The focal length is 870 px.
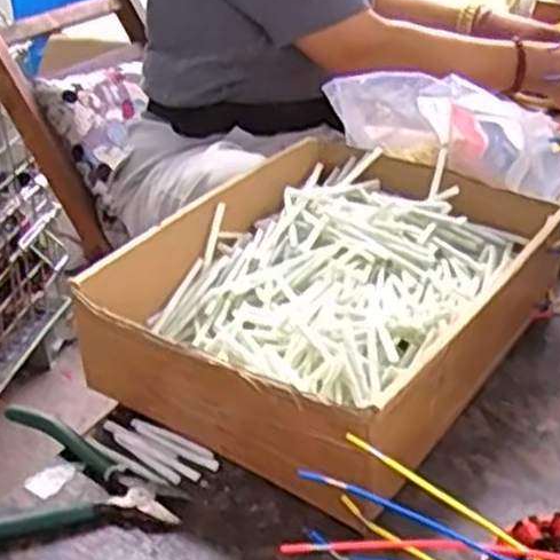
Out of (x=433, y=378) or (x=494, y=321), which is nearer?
(x=433, y=378)

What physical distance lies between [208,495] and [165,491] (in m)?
0.027

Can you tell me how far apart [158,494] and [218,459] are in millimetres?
49

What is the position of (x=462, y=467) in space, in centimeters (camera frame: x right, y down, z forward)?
(11.6, 11.9, 57.4)

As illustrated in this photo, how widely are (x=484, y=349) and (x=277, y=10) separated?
51.0 cm

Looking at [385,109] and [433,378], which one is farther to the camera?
[385,109]

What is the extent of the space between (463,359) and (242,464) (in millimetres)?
158

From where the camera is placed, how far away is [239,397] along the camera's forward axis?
53.1 centimetres

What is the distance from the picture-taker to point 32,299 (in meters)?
1.441

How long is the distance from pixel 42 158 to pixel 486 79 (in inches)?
24.83

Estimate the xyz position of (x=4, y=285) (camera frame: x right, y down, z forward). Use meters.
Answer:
(-0.427, 0.009, 1.338)

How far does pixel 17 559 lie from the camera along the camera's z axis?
0.514 metres

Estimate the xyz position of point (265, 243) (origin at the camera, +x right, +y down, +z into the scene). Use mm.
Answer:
(-12, -30, 710)

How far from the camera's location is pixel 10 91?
1181mm

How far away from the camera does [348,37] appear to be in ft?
3.167

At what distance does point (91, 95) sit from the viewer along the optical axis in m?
1.196

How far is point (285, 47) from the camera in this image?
0.994 meters

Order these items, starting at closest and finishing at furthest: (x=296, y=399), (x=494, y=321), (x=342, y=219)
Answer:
(x=296, y=399) → (x=494, y=321) → (x=342, y=219)

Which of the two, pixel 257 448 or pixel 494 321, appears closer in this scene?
pixel 257 448

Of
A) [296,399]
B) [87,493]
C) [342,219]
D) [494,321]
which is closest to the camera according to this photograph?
[296,399]

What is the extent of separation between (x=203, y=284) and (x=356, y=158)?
201 mm

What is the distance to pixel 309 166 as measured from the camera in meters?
0.780

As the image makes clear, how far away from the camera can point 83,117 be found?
118.1 centimetres
